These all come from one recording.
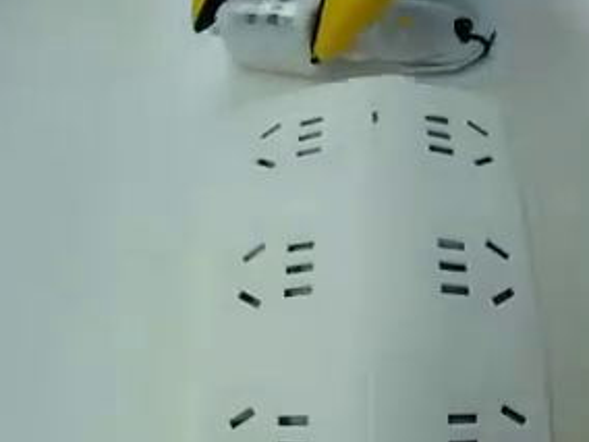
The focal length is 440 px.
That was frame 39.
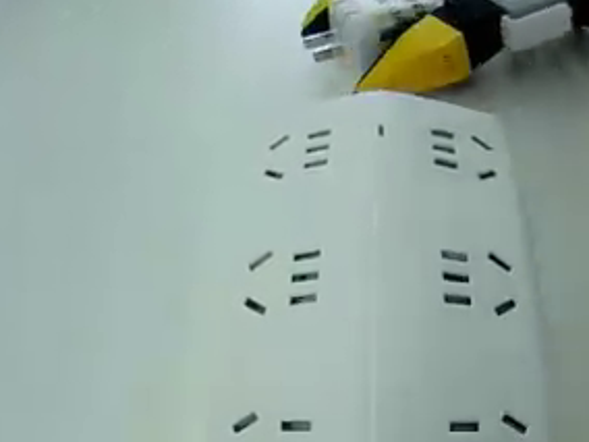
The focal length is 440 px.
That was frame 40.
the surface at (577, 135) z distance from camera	16.6cm
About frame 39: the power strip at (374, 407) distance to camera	8.8cm
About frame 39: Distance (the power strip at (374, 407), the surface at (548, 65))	18.7cm
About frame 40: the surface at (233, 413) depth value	10.2cm
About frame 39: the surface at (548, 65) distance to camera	18.3cm
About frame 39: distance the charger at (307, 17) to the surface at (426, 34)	6.3cm
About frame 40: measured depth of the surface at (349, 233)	11.8cm
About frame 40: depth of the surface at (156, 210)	17.7cm
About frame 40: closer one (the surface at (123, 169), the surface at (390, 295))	the surface at (390, 295)
